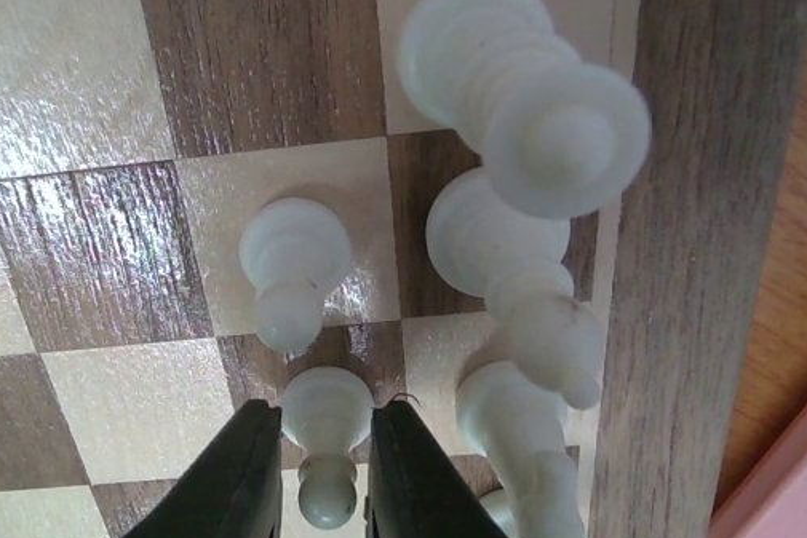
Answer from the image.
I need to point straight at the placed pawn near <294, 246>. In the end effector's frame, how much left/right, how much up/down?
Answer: left by 0.2 in, then up by 1.2 in
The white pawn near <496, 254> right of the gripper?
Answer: yes
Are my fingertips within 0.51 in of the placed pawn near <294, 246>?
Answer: no
